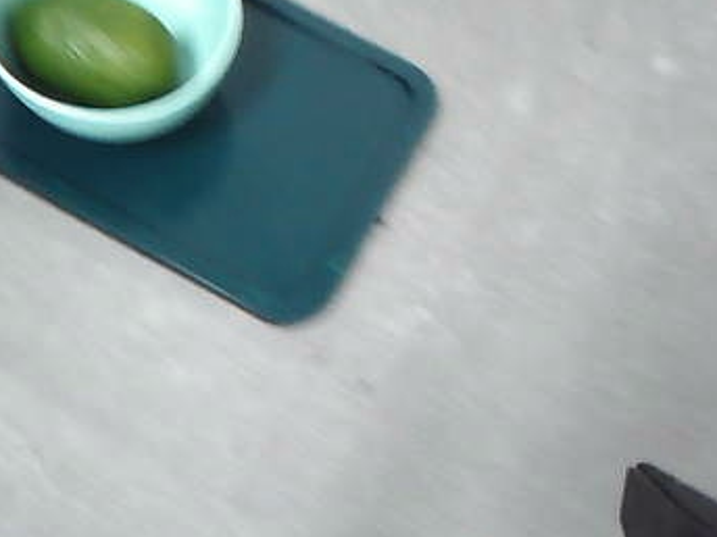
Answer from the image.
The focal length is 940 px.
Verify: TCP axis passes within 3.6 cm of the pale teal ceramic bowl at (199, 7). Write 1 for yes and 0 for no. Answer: 0
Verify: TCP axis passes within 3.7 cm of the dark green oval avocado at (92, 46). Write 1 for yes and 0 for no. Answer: 0
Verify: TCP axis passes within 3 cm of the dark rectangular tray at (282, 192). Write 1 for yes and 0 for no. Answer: 0
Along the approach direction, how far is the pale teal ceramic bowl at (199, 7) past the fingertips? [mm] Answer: 369 mm
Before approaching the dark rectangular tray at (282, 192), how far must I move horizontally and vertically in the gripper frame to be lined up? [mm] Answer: 2 mm to the right / 60 mm down
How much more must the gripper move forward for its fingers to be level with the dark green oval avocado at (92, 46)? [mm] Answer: 329 mm
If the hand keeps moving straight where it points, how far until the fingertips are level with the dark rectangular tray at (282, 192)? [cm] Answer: 34.5 cm
